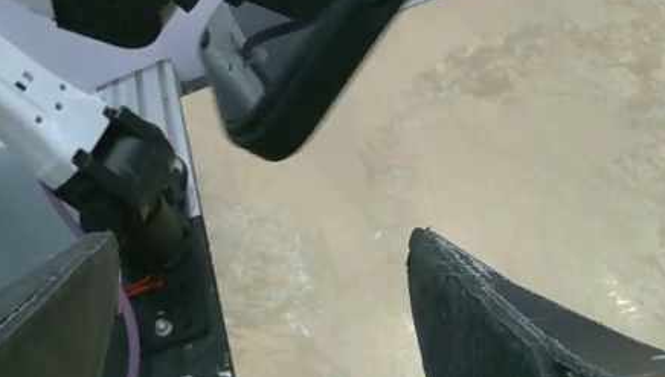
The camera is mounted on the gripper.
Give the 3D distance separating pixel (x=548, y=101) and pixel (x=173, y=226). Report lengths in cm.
35.4cm
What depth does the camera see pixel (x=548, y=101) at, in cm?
61.7cm
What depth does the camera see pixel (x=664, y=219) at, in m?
0.513m
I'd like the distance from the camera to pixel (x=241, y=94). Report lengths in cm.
15.3cm
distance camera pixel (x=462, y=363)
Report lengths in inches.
4.3in
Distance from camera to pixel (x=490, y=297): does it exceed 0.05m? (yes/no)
yes
